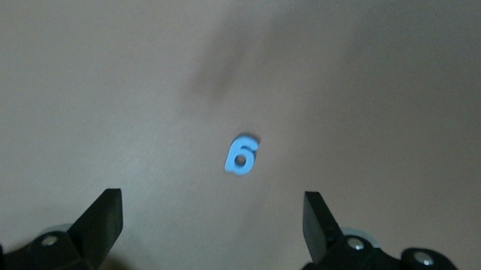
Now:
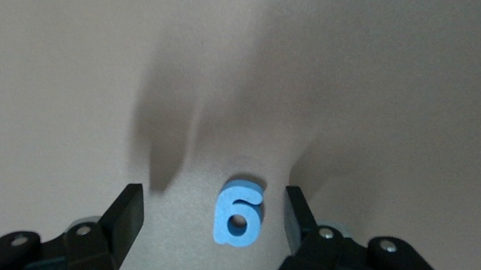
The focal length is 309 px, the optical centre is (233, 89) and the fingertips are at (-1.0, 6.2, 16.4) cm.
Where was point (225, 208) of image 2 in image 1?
[235, 150]
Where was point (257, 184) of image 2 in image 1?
[256, 140]
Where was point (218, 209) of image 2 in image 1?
[230, 150]
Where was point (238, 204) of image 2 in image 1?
[243, 149]
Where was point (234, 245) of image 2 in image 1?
[236, 173]
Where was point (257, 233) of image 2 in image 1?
[251, 167]
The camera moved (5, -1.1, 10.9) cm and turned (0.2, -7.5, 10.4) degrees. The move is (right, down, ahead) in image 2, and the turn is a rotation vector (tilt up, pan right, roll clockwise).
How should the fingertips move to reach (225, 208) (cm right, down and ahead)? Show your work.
Match in image 1: (235, 150)
Lens distortion: small
Without the rotation = (235, 150) rotated by (-0.2, 7.5, -10.4) degrees = (287, 147)
Shift in x = 287 - 225 = 62 px
Pixels from centre = 287 - 233 = 54 px
Depth = (focal length * move right - pixels from centre * move ahead) / shift = (309 * 5 - 54 * 10.9) / 62 = (1545 - 588.6) / 62 = 956.4 / 62 = 15.4 cm
Right of the camera = (x - centre x) * depth / focal length = (225 - 233) * 15.4 / 309 = -0.4 cm
Down from the camera = (y - centre y) * depth / focal length = (208 - 89) * 15.4 / 309 = 5.9 cm
Offset = (right, down, depth) - fingertips = (-0.4, 5.9, 15.4) - (-1.0, 6.2, 16.4) = (0.6, -0.3, -1.0) cm
Would the fingertips close on that exact spot? yes
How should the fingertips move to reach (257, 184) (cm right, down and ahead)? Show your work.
Match in image 1: (256, 140)
Lens distortion: small
Without the rotation = (256, 140) rotated by (-0.2, 7.5, -10.4) degrees = (306, 133)
Shift in y = 133 - 184 = -51 px
Pixels from centre = 133 - 89 = 44 px
Depth = (focal length * move down - pixels from centre * move ahead) / shift = (309 * (-1.1) - 44 * 10.9) / (-51) = (-339.9 - 479.6) / (-51) = -819.5 / (-51) = 16.1 cm
Right of the camera = (x - centre x) * depth / focal length = (257 - 233) * 16.1 / 309 = 1.3 cm
Down from the camera = (y - centre y) * depth / focal length = (184 - 89) * 16.1 / 309 = 4.9 cm
Offset = (right, down, depth) - fingertips = (1.3, 4.9, 16.1) - (-1.0, 6.2, 16.4) = (2.3, -1.3, -0.3) cm
Would the fingertips close on that exact spot? maybe
